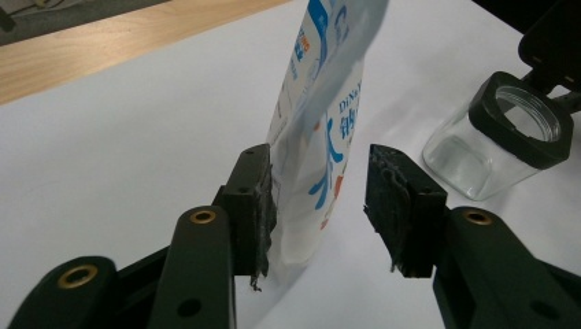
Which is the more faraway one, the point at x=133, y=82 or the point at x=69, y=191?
The point at x=133, y=82
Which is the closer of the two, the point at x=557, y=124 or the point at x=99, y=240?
The point at x=99, y=240
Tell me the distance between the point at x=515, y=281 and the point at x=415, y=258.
28 mm
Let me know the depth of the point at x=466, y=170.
257 mm
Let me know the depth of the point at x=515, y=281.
53 mm
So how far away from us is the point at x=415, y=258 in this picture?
81 mm
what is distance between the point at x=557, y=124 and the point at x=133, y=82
354 mm
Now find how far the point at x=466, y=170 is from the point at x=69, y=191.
309 mm
